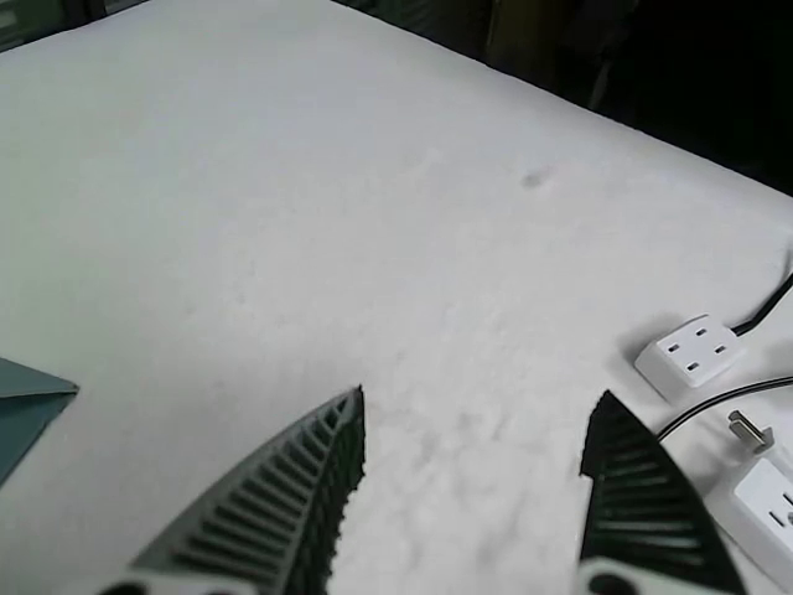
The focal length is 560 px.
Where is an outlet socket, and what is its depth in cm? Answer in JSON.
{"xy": [690, 352], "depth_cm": 27.0}
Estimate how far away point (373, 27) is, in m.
0.485
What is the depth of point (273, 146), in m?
0.360
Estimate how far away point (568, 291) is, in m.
0.311
